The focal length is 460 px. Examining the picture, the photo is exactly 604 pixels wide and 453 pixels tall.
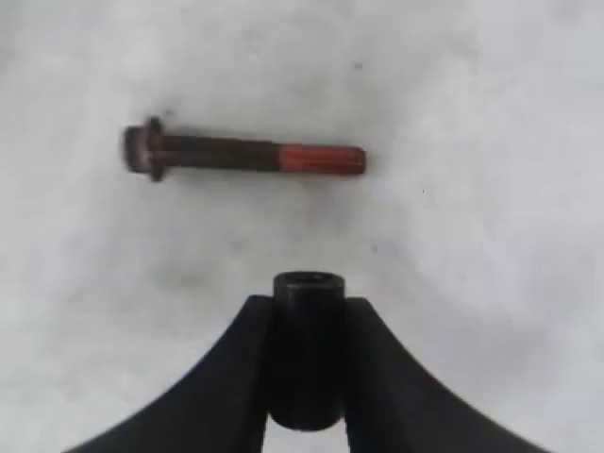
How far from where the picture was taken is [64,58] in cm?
16.3

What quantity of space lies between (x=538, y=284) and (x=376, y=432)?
0.376 ft

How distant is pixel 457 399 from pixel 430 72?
119 millimetres

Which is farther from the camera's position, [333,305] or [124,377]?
[124,377]

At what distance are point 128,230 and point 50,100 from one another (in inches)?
2.08

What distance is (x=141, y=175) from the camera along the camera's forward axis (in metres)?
0.17

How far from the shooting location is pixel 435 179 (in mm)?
164

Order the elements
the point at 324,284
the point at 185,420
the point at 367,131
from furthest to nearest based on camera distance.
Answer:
the point at 367,131 > the point at 324,284 > the point at 185,420

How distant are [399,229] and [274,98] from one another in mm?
64

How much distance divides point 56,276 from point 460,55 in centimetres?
16.1

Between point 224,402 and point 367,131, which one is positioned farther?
point 367,131

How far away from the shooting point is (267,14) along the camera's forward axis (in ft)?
0.53

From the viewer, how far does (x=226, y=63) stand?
0.16m

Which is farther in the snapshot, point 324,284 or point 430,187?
point 430,187

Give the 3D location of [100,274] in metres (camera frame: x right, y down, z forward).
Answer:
(-0.071, 0.024, 0.166)

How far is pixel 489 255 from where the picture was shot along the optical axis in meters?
0.16

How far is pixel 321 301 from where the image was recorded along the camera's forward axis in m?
0.10

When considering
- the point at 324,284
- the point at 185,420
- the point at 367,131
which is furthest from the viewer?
the point at 367,131

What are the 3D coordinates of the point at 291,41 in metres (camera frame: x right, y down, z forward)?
(-0.004, -0.057, 0.162)

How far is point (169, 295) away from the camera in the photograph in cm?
16.6

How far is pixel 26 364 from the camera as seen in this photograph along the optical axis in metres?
0.17

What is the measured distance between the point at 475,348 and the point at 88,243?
5.56 inches

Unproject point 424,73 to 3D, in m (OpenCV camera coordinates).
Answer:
(0.042, -0.046, 0.163)
